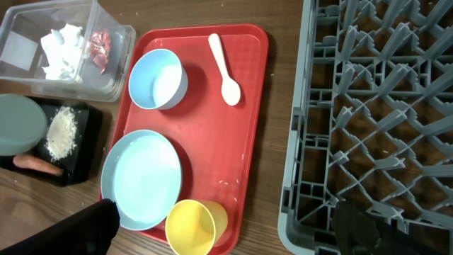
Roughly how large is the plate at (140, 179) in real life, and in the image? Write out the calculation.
Actual size ≈ 18.0 cm
Edge pixels: (141, 130), (141, 229)
Size in pixels = 229 − 130 = 99 px
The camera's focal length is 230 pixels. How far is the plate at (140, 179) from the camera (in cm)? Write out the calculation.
Distance = focal length × actual size ÷ size in pixels = 230 × 18.0 ÷ 99 = 41.8 cm
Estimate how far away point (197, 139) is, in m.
0.421
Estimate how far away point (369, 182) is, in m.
0.310
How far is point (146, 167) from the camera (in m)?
0.445
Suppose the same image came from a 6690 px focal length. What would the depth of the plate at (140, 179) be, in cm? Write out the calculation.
Distance = focal length × actual size ÷ size in pixels = 6690 × 18.0 ÷ 99 = 1216.4 cm
